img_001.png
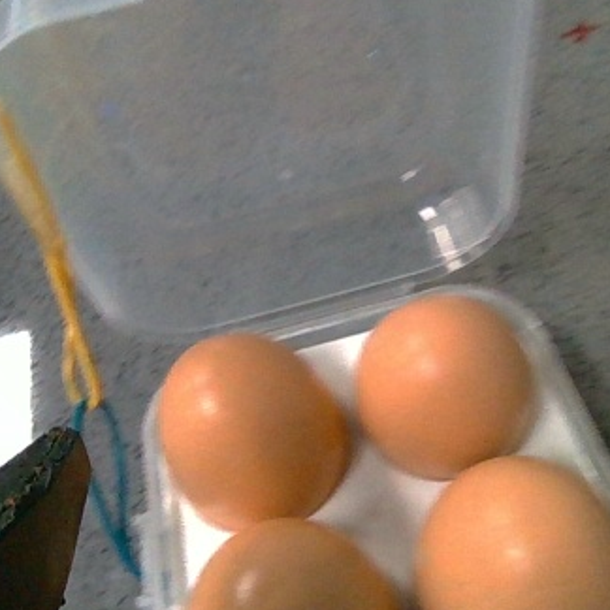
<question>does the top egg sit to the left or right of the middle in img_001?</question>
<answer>Right</answer>
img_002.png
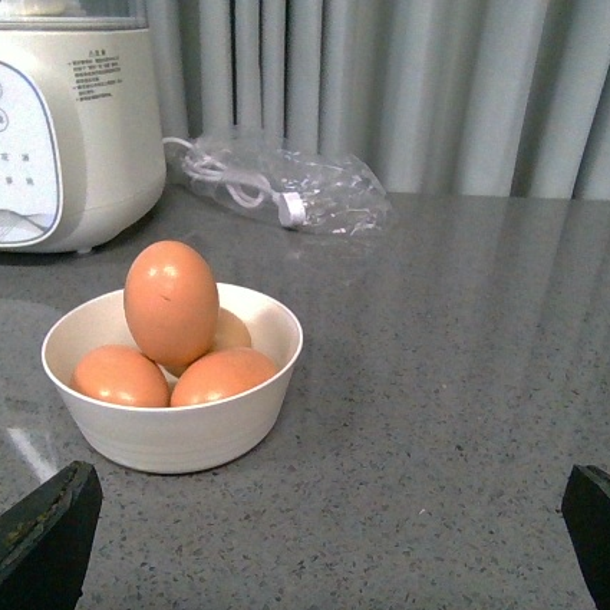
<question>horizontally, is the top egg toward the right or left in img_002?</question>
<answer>Left</answer>
